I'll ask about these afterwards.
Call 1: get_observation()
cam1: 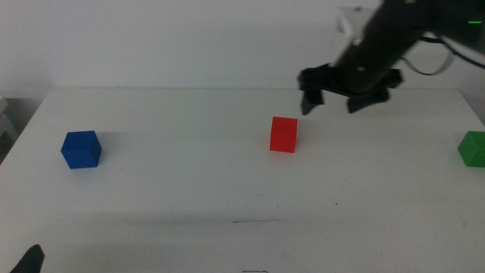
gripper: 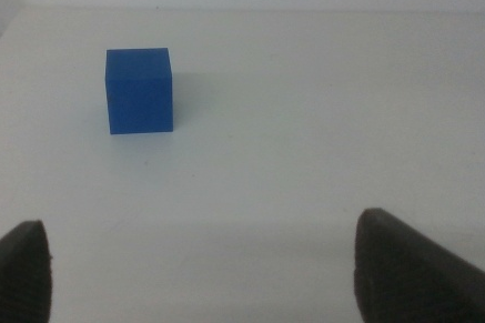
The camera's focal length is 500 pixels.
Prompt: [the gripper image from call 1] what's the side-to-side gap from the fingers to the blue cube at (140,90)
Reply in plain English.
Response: My estimate is 4.2 cm to the left.

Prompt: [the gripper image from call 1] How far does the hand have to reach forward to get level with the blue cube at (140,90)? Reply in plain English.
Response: Something like 26.2 cm.

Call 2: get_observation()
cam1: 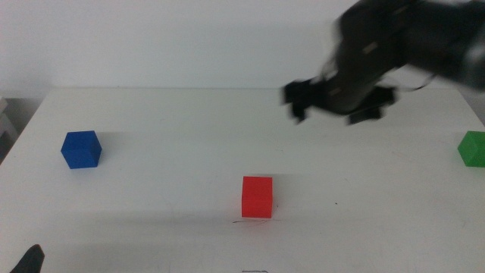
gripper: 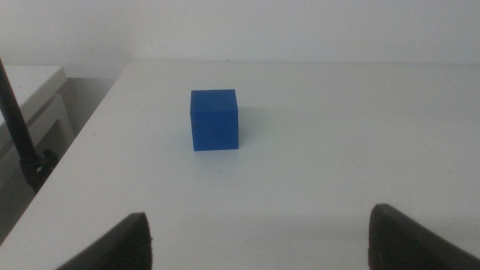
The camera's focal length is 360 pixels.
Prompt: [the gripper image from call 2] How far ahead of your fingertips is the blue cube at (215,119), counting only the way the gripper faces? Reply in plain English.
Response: 26.2 cm ahead.

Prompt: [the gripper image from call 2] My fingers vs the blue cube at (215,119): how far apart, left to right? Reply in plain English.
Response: 4.2 cm to the left.

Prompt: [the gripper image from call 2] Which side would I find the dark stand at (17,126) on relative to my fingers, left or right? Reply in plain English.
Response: Easy: left.

